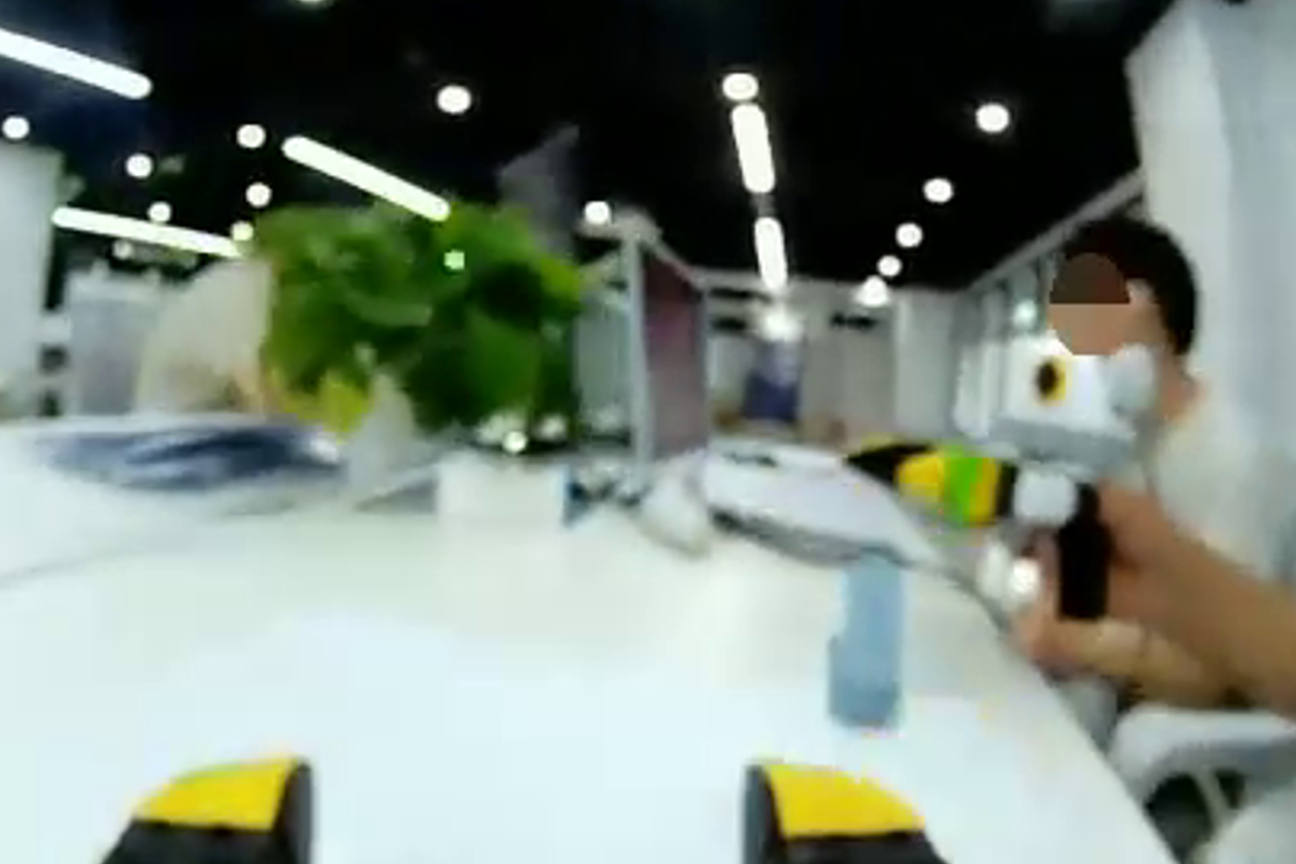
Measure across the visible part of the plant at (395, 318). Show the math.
Real size ≈ 26.3 cm
Edge pixels: (273, 318), (574, 318)
Size in pixels = 574 - 273 = 301 px
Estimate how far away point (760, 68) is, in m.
3.332
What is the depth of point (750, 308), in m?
6.075
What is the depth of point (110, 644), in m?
0.224
